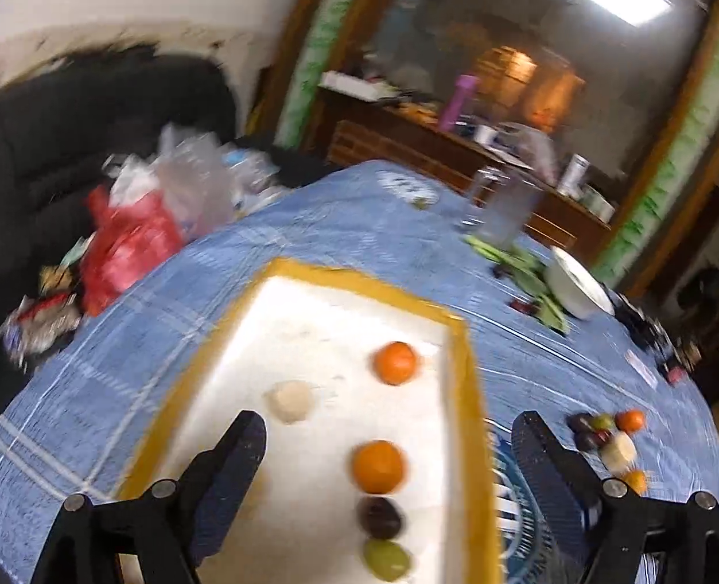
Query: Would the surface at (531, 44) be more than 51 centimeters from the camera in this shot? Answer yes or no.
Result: Yes
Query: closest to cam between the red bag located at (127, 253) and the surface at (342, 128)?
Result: The red bag located at (127, 253) is the nearer one.
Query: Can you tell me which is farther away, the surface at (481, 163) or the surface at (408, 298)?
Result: The surface at (481, 163) lies farther out.
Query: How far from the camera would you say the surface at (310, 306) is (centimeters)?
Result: 31.7 centimeters or so.
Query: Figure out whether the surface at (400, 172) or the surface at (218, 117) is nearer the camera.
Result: The surface at (400, 172), it seems.
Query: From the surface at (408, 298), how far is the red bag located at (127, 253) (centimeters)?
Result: Around 52.0 centimeters.
